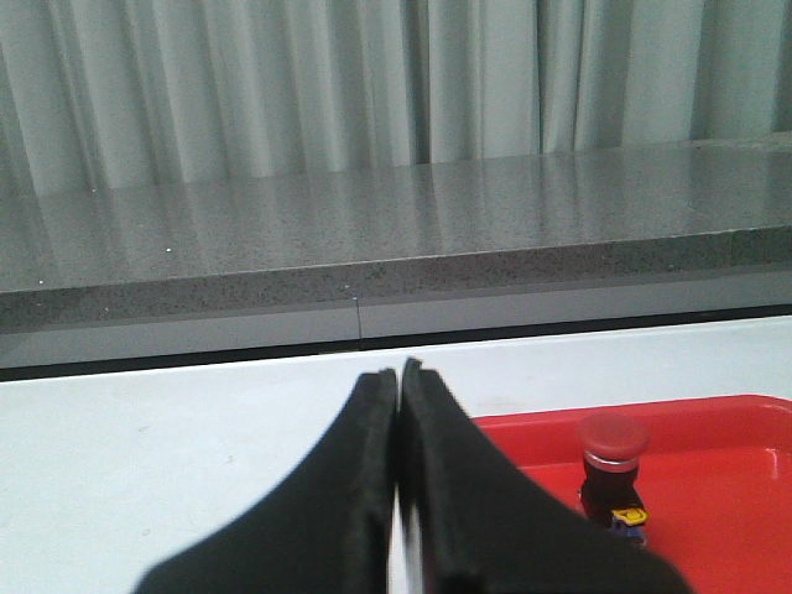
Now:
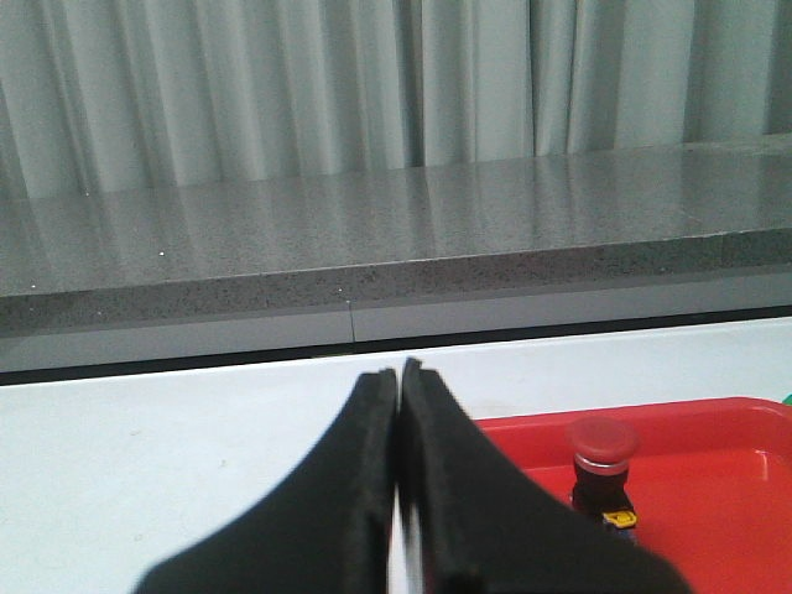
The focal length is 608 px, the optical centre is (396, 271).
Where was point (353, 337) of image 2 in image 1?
[360, 333]
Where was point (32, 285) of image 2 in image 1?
[40, 281]
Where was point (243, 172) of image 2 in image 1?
[249, 170]
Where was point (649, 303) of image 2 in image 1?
[657, 301]
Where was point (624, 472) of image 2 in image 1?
[634, 469]
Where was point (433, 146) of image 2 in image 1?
[440, 144]
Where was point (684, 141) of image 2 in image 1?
[692, 139]
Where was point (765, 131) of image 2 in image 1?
[774, 129]
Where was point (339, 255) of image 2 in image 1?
[346, 252]
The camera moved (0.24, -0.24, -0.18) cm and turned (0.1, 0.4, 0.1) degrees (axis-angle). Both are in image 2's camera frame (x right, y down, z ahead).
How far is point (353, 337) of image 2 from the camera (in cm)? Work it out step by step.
In image 1: (360, 333)
Lens distortion: small
Corrected for the turn = (360, 333) rotated by (-0.1, -0.4, -0.1) degrees = (356, 334)
Shift in x = 356 − 353 = 3 px, too small to triangulate
Depth ≈ 63.2 cm
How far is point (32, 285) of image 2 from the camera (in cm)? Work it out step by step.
In image 1: (40, 281)
Lens distortion: small
Corrected for the turn = (40, 281) rotated by (-0.1, -0.4, -0.1) degrees = (34, 283)
Shift in x = 34 − 32 = 2 px, too small to triangulate
Depth ≈ 62.8 cm
